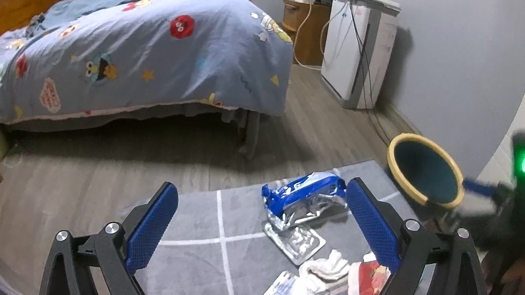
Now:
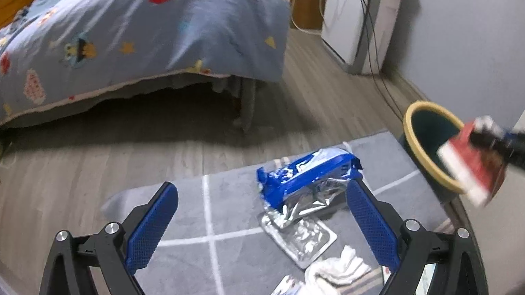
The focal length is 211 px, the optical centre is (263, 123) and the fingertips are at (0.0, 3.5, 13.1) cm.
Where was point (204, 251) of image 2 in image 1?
[217, 250]
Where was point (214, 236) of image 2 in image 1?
[225, 238]
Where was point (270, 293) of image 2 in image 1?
[270, 284]
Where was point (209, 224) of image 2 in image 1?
[221, 228]
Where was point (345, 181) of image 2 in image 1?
[332, 197]
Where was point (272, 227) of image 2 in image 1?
[273, 232]
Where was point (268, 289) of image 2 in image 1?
[269, 281]
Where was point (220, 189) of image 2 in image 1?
[231, 201]
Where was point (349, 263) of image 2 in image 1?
[335, 263]
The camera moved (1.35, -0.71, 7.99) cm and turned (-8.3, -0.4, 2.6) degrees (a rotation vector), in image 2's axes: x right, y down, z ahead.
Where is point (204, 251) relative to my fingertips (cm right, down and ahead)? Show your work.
In image 1: (217, 250)
Lens distortion: large, but it has little effect on this depth
Without the rotation = (217, 250) rotated by (8.3, 0.4, -2.6) degrees = (226, 213)
Parallax in y = 213 − 251 = -38 px
Pixels from centre = 213 − 123 = 90 px
Depth = (focal length × move down − pixels from centre × move ahead) ÷ parallax = (211 × (-0.71) − 90 × 7.99) ÷ (-38) = (-149.81 − 719.1) ÷ (-38) = -868.91 ÷ (-38) = 22.9 cm
Right of the camera ≈ -7.6 cm
Down from the camera ≈ 16.6 cm
From the fingertips = (right, down, depth) − fingertips = (-7.6, 16.6, 22.9) − (0.0, 3.5, 13.1) = (-7.6, 13.1, 9.8) cm
Would the fingertips close on that exact spot? no
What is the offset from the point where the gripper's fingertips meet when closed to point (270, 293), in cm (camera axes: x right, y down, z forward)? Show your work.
In image 1: (270, 284)
Lens distortion: too large to triangulate
Estimated depth ≈ 19.3 cm
Right of the camera ≈ 0.9 cm
Down from the camera ≈ 20.5 cm
From the fingertips = (right, down, depth) − fingertips = (0.9, 20.5, 19.3) − (0.0, 3.5, 13.1) = (0.9, 17.0, 6.2) cm
Would the fingertips close on that exact spot? no
